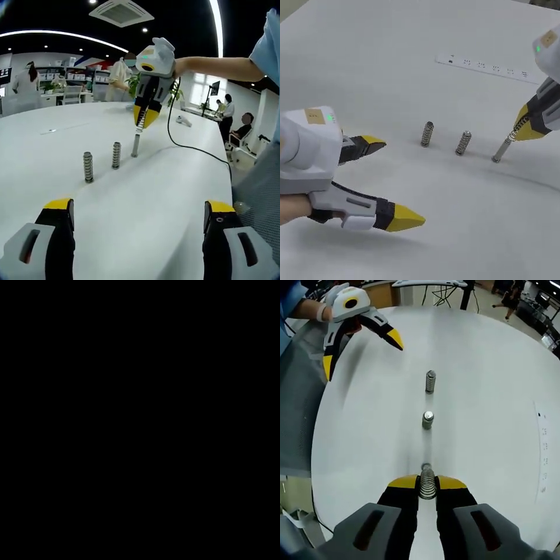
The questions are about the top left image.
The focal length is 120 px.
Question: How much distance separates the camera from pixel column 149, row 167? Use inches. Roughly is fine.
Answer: Maybe 11 in.

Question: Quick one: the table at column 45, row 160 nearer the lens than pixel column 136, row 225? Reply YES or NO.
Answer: NO.

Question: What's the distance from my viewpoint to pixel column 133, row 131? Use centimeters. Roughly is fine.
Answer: Roughly 50 cm from the viewpoint.

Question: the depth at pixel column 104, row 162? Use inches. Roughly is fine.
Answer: 11 in from the camera.

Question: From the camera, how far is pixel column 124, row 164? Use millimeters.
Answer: Around 275 mm.

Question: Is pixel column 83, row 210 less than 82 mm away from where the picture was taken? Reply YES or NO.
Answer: NO.

